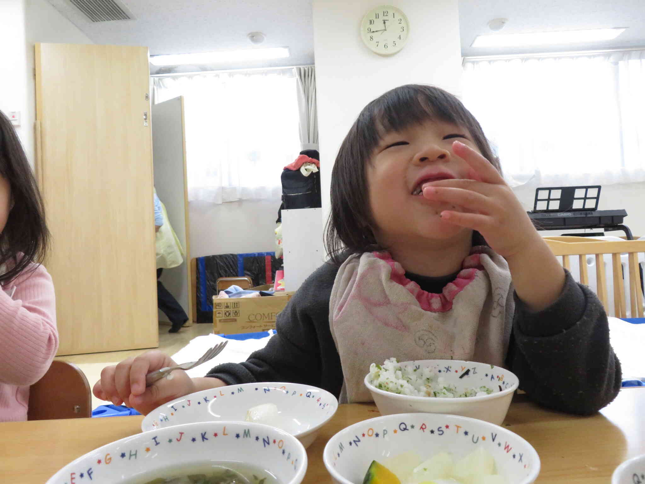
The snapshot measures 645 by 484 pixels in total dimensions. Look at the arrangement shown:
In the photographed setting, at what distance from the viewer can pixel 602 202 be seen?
15.4 feet

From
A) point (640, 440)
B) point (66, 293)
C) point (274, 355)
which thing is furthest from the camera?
point (66, 293)

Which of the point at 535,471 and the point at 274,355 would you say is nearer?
the point at 535,471

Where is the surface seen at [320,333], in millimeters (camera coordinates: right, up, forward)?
(-3, -151, 753)

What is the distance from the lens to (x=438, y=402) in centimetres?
41

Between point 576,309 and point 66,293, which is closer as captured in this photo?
point 576,309

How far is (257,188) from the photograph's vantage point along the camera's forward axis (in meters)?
4.80

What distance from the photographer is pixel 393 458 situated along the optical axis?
0.36m

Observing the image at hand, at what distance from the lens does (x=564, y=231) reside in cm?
400

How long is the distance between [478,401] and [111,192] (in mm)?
3444

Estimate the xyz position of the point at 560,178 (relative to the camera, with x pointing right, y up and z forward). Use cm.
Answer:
(241, 65, 462)

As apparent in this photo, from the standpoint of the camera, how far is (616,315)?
5.23ft

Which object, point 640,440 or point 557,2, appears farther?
point 557,2

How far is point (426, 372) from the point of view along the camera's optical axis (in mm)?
529

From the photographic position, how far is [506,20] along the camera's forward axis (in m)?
4.04

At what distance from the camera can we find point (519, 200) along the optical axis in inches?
20.2

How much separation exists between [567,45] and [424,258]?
495 centimetres

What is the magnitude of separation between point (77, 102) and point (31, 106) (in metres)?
0.31

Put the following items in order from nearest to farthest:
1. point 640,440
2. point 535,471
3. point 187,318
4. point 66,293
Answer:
point 535,471
point 640,440
point 66,293
point 187,318

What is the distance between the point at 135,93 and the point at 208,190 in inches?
60.5

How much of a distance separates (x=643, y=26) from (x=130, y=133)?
470cm

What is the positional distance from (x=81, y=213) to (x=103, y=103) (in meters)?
0.82

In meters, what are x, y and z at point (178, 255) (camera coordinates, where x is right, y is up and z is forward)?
(-1.33, -0.13, 4.20)
